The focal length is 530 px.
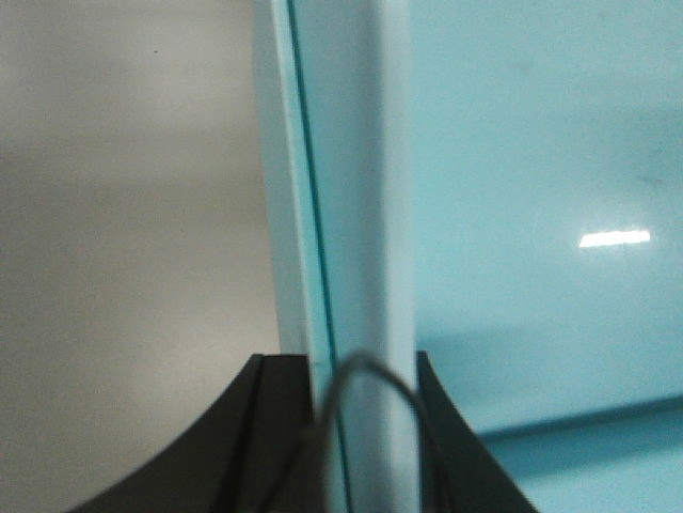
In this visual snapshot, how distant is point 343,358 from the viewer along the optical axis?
8.9 cm

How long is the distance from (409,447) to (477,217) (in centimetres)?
10.3

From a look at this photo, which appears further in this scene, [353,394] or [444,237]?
[444,237]

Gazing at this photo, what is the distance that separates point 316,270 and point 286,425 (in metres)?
0.028

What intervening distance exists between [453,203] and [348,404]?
95mm

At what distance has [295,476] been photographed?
0.228 ft

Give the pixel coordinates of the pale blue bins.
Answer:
[534,160]

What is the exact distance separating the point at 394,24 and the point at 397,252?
0.092ft

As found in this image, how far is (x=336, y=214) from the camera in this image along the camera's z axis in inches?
3.45

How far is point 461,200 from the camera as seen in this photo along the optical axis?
0.166 m

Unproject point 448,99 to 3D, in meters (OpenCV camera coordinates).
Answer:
(0.038, -0.042, 0.168)

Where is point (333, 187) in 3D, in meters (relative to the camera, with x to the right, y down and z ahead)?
(0.001, -0.008, 0.088)

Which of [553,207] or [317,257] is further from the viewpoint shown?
[553,207]

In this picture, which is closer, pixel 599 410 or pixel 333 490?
pixel 333 490

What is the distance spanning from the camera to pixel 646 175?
0.641 ft

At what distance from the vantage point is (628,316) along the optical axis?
18.6 cm

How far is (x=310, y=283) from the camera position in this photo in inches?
3.82

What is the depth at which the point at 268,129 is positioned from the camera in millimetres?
183
